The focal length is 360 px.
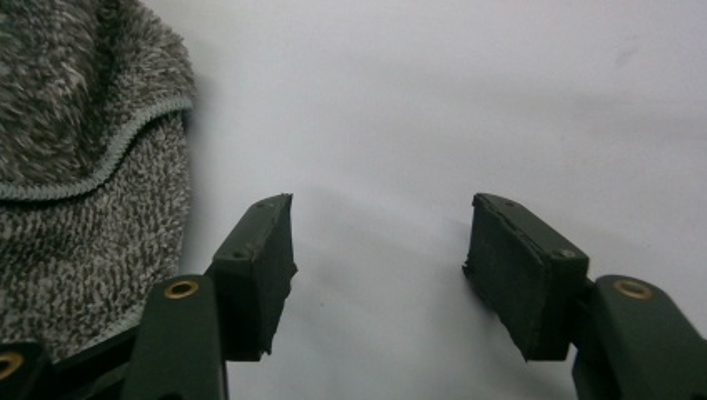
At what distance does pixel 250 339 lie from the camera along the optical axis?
0.075 meters

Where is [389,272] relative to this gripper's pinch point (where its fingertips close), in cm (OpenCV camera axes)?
(0.6, 2.2, 3.1)

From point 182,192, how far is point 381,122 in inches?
4.14

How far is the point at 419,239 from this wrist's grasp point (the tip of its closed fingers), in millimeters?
36

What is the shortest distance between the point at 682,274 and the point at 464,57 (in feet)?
0.350

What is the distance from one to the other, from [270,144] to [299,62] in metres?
0.044

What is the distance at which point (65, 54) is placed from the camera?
0.636 feet

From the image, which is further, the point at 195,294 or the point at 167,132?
the point at 167,132

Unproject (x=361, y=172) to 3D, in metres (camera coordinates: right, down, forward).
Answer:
(0.004, -0.012, 0.158)

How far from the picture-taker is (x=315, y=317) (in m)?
0.151

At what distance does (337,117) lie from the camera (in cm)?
16.9

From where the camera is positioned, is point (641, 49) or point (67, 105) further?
point (67, 105)

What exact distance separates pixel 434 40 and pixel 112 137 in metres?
0.175

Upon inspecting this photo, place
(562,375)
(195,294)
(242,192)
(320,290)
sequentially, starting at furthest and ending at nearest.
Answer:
(242,192)
(320,290)
(562,375)
(195,294)

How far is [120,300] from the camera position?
0.172 meters

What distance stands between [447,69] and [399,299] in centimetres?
9.7

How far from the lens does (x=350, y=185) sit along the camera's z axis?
0.159 metres

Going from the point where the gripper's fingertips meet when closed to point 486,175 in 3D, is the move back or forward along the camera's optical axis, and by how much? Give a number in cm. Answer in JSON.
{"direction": "forward", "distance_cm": 2.6}

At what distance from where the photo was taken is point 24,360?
0.187 feet

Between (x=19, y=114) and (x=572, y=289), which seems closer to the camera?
(x=572, y=289)

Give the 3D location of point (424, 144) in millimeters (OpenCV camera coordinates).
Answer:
(30, -23, 150)

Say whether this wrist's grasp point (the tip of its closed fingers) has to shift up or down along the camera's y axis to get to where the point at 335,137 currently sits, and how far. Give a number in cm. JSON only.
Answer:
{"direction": "up", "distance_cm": 3.5}

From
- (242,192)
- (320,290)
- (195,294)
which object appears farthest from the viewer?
(242,192)

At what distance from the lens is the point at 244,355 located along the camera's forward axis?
0.075 meters

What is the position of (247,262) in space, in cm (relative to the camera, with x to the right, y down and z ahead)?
(-2.0, 1.2, 7.0)

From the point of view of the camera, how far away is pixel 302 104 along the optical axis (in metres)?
0.178

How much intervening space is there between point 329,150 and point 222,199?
62 millimetres
